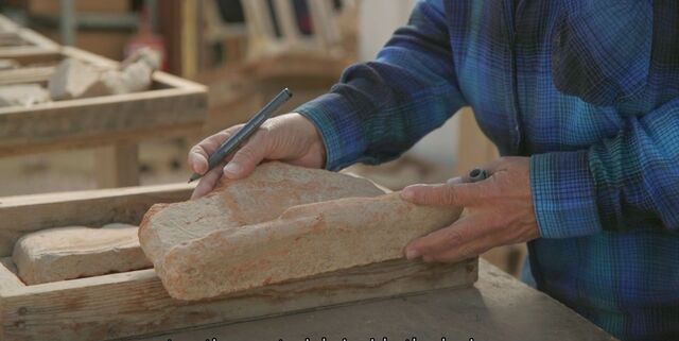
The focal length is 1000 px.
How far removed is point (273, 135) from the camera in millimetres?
2029

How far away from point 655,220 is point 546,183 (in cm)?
26

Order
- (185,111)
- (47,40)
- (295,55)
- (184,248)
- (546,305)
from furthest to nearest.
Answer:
(295,55) > (47,40) > (185,111) > (546,305) > (184,248)

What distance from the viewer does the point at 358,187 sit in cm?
199

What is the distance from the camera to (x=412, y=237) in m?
1.91

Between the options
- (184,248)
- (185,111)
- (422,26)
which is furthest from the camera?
(185,111)

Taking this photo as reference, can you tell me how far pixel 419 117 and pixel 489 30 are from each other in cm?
29

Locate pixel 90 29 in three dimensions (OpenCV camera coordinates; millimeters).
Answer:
(-1808, -1025, 7238)

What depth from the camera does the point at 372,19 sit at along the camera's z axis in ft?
18.3

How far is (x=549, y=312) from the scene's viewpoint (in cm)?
192

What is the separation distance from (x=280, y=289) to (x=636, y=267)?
0.74 metres

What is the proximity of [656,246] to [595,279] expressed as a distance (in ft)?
0.47

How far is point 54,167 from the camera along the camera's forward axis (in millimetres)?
6434

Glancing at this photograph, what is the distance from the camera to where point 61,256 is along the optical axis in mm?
1831

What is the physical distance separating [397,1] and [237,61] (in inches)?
103

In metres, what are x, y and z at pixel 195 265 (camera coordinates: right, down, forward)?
(-0.24, 0.16, 1.66)

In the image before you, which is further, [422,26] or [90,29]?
[90,29]

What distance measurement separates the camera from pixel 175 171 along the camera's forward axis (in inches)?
251

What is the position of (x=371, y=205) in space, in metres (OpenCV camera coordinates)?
(0.06, 0.06, 1.83)

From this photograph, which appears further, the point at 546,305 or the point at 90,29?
the point at 90,29

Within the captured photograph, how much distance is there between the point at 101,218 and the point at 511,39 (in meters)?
0.93

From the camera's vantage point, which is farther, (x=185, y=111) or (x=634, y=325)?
(x=185, y=111)

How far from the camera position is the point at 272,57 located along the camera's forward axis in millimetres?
6070
